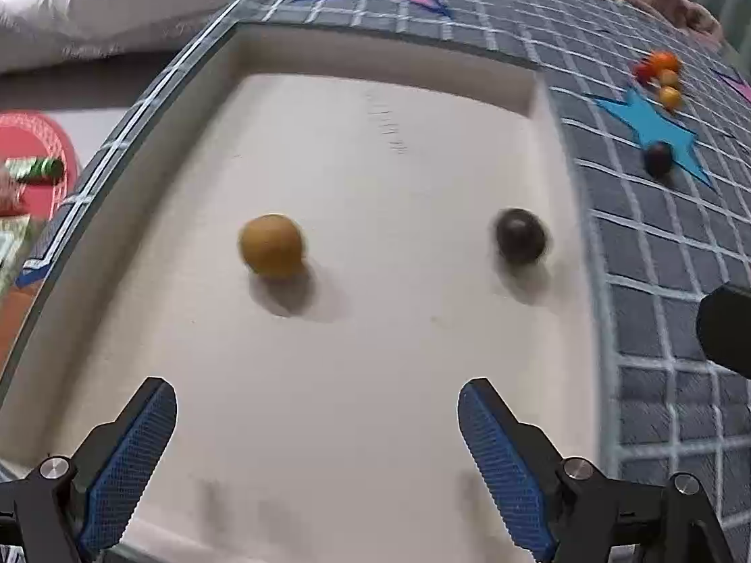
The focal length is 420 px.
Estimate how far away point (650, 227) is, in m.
0.188
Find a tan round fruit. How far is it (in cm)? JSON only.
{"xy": [272, 245], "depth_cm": 15.6}
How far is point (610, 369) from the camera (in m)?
0.147
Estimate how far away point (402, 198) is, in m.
0.196
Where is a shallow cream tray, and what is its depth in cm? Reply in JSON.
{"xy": [380, 32], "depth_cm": 23.6}
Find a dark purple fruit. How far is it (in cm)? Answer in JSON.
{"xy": [520, 235], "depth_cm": 15.7}
